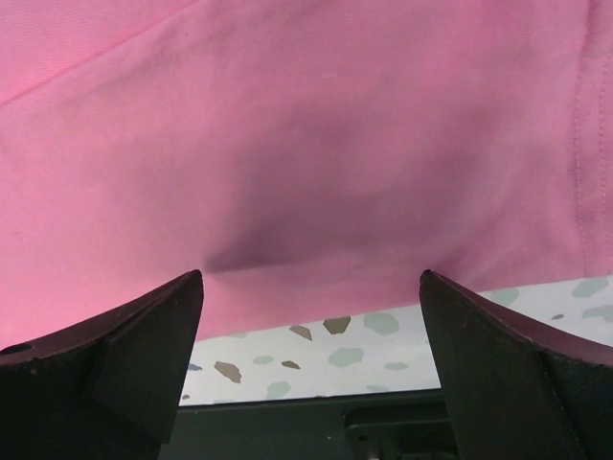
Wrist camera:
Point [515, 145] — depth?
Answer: About 12.2 cm
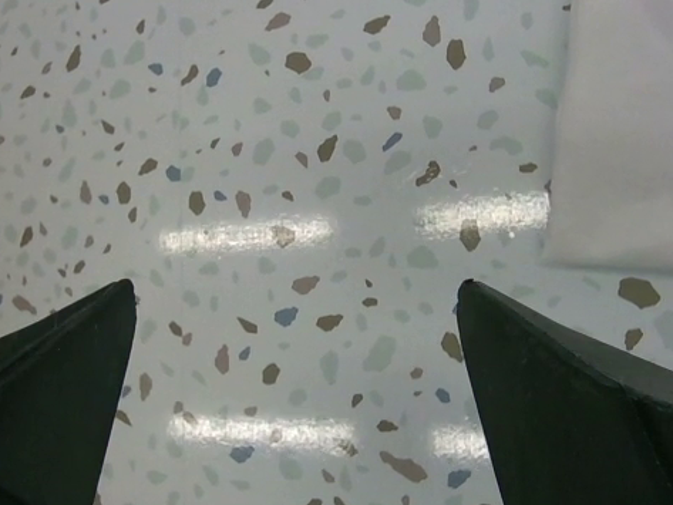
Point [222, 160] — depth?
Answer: About 41.7 cm
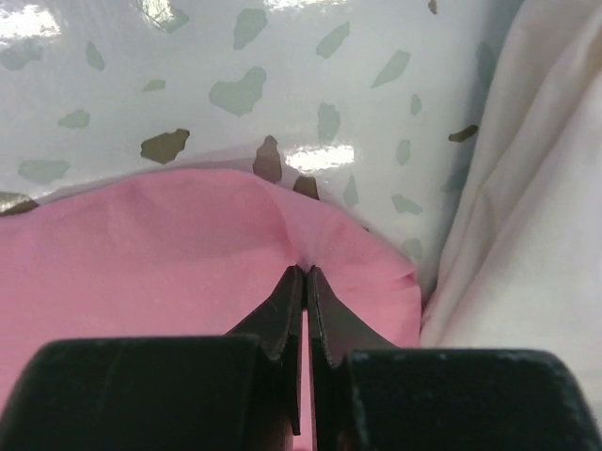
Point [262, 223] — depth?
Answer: About 16.1 cm
